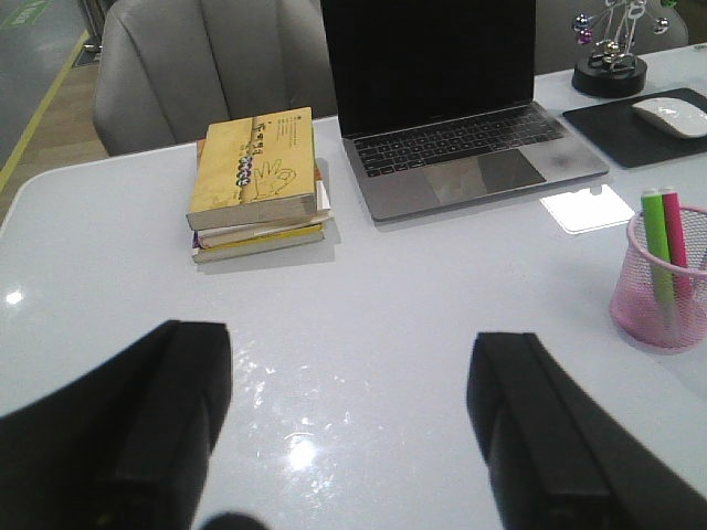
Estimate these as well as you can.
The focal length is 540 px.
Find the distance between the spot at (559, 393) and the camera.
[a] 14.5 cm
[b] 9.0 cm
[b] 9.0 cm
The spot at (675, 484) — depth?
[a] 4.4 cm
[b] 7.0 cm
[b] 7.0 cm
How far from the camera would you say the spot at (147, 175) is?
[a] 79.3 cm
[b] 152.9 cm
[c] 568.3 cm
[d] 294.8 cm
[a] 79.3 cm
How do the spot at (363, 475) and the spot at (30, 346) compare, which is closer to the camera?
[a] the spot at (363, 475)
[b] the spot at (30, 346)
[a] the spot at (363, 475)
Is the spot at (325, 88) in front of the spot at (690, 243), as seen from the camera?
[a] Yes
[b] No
[b] No
